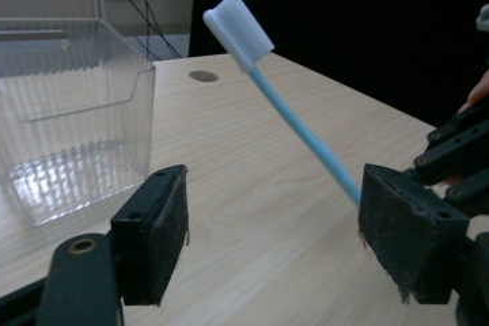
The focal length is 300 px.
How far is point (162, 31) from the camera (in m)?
1.62
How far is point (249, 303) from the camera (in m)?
0.20
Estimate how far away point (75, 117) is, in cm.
18.7
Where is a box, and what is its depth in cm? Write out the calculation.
Location: (60, 79)
Edge pixels: (59, 19), (59, 216)
Size in pixels = 216 - 19 = 197 px
Physical size ≈ 15.3 cm
Depth = focal length * physical size / size in pixels = 300 * 15.3 / 197 = 23.3 cm
